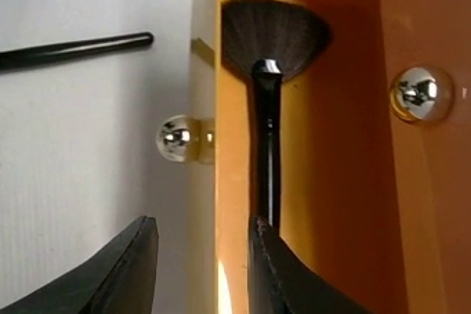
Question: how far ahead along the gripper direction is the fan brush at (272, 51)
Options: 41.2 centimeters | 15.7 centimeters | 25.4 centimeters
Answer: 15.7 centimeters

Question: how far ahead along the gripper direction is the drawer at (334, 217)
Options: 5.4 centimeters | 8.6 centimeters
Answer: 8.6 centimeters

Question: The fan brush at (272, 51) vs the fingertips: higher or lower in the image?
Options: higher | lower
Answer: higher

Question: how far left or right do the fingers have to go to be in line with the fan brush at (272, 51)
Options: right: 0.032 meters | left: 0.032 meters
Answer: right: 0.032 meters

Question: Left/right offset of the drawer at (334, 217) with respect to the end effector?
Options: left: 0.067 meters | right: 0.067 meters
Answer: right: 0.067 meters

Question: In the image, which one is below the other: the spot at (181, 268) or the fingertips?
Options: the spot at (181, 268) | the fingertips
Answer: the spot at (181, 268)

